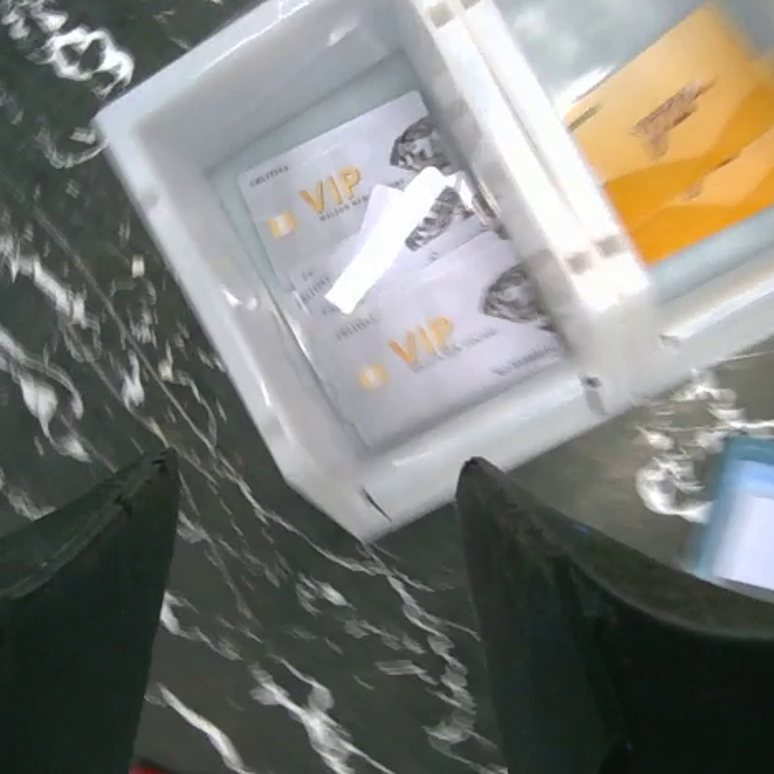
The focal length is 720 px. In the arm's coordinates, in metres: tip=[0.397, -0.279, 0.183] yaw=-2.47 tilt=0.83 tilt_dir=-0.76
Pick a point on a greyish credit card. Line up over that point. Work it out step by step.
Greyish credit card: at (444, 339)
Spot straight below the gripper: (377, 403)
Gap right in the picture ≈ 0.028 m
Gap up in the picture ≈ 0.027 m
Picture right, in the arm's axes = (cos(yaw), sin(yaw)) = (cos(-2.47), sin(-2.47)) = (-0.783, -0.622)
Picture up, in the arm's axes = (-sin(yaw), cos(yaw)) = (0.622, -0.783)
Move = gap right × picture right + gap up × picture up = 0.028 × (-0.783, -0.622) + 0.027 × (0.622, -0.783) = (-0.005, -0.039) m
Target = tip + move = (0.397, -0.279) + (-0.005, -0.039) = (0.392, -0.318) m
Length of the move = √((-0.005)² + (-0.039)²) = 0.039 m
Lined up before the move (within 0.02 m)? 0.039 ≥ 0.02, so no
